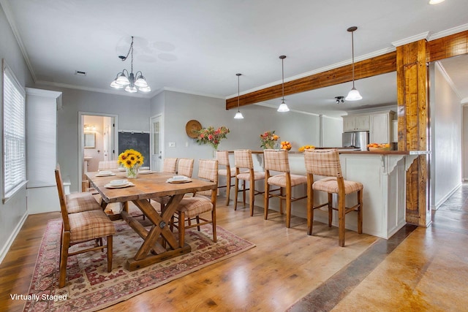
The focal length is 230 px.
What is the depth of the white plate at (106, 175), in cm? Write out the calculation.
Endpoints: (95, 175), (115, 174)
Actual size ≈ 25.6 cm
Apparent size = √((115 - 95)² + (175 - 174)²) = 20 px
Depth = focal length · actual size / apparent size = 230 · 25.6 / 20 = 294.4 cm
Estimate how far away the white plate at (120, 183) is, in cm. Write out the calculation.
Endpoints: (109, 183), (128, 182)
Actual size ≈ 19.7 cm
Apparent size = √((128 - 109)² + (183 - 182)²) = 19 px
Depth = focal length · actual size / apparent size = 230 · 19.7 / 19 = 238.5 cm
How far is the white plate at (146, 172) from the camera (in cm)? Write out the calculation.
Endpoints: (138, 172), (153, 172)
Actual size ≈ 21.8 cm
Apparent size = 153 - 138 = 15 px
Depth = focal length · actual size / apparent size = 230 · 21.8 / 15 = 334.3 cm
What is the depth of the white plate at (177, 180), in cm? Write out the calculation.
Endpoints: (166, 181), (191, 180)
Actual size ≈ 26.6 cm
Apparent size = √((191 - 166)² + (181 - 180)²) = 25 px
Depth = focal length · actual size / apparent size = 230 · 26.6 / 25 = 244.7 cm
